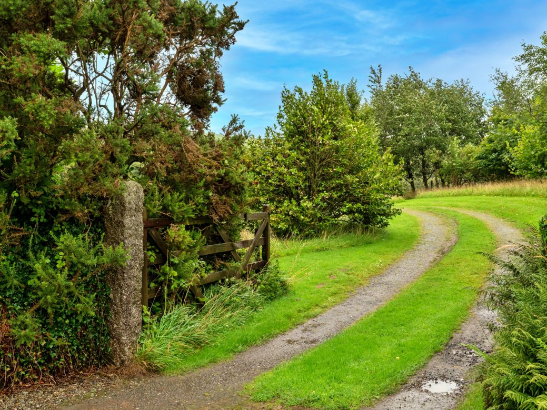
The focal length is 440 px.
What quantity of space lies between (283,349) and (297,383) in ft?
5.30

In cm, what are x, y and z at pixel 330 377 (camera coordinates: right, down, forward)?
(84, 252, 637)

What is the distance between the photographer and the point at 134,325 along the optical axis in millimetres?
7106

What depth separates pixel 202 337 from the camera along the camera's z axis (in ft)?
26.1

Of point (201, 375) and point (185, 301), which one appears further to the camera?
point (185, 301)

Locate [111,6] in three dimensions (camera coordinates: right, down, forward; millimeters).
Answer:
(-2572, -3169, 7112)

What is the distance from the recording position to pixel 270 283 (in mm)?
10619

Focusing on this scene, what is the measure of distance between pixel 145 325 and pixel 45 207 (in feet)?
8.20

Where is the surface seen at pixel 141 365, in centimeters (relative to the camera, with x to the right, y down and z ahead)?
(-206, 251, 698)

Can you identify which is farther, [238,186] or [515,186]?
[515,186]

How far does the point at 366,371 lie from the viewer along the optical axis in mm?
6489

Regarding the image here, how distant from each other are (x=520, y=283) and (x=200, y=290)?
577 centimetres

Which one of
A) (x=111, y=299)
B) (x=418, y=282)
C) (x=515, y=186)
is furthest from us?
(x=515, y=186)

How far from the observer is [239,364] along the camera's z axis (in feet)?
23.8

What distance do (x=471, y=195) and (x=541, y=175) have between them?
18.1ft

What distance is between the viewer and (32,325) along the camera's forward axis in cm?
606

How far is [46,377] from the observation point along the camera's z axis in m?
6.36

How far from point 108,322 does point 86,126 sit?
3.02 metres

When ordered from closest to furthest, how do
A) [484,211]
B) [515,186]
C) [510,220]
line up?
[510,220]
[484,211]
[515,186]

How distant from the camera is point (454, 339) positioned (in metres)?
7.75

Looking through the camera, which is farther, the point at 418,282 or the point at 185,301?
the point at 418,282

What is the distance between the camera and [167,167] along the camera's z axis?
792 centimetres

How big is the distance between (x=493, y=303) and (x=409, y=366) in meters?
2.08
